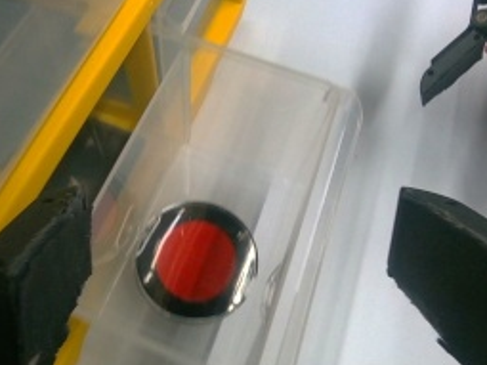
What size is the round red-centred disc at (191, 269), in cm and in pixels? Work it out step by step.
Physical span ≈ 4.2 cm
Endpoints: (178, 297), (215, 223)
Span in pixels = √((215 - 178)² + (297 - 223)²) = 83 px
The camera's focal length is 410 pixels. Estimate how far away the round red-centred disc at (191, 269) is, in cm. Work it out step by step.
Depth = focal length × physical span / span in pixels = 410 × 4.2 / 83 = 20.7 cm
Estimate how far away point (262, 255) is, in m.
0.245
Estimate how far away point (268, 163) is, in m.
0.276
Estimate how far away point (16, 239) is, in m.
0.071
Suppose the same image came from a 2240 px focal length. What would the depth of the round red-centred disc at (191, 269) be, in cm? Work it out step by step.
Depth = focal length × physical span / span in pixels = 2240 × 4.2 / 83 = 113.3 cm
